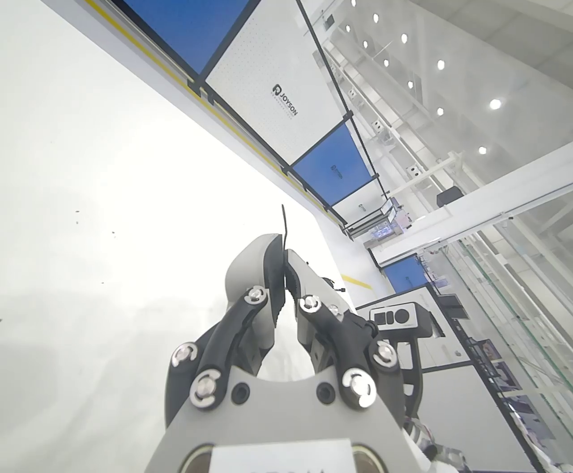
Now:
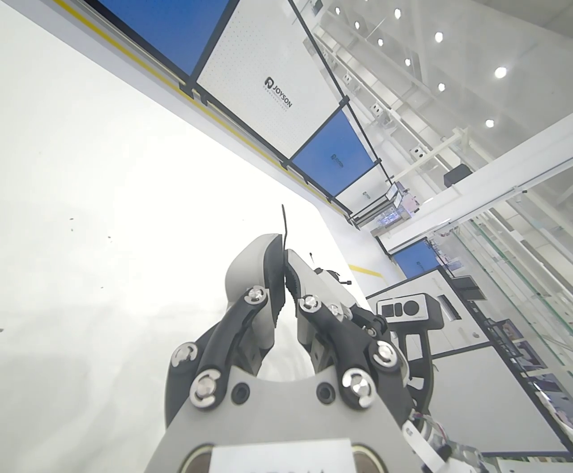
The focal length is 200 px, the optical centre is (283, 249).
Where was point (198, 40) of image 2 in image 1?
[210, 40]
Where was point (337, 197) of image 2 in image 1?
[334, 207]
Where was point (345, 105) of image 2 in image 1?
[349, 119]
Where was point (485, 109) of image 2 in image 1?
[479, 136]
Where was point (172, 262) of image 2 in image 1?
[172, 257]
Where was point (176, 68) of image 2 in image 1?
[185, 65]
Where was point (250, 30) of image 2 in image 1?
[262, 37]
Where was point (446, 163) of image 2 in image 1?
[439, 184]
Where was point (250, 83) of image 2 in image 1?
[258, 88]
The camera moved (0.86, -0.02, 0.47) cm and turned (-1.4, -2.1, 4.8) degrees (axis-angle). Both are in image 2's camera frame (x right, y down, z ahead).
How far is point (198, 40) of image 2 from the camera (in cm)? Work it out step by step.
Match in image 1: (210, 40)
Lens distortion: small
With the camera's turn undone = (210, 40) rotated by (1.4, 2.1, -4.8) degrees = (199, 39)
Shift in x = 199 - 198 = 1 px, too small to triangulate
Depth: about 168.9 cm
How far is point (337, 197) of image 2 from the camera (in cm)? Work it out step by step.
Match in image 1: (334, 207)
Lens distortion: small
With the camera's turn undone = (334, 207) rotated by (1.4, 2.1, -4.8) degrees = (338, 197)
Shift in x = 338 - 337 = 1 px, too small to triangulate
Depth: about 362.3 cm
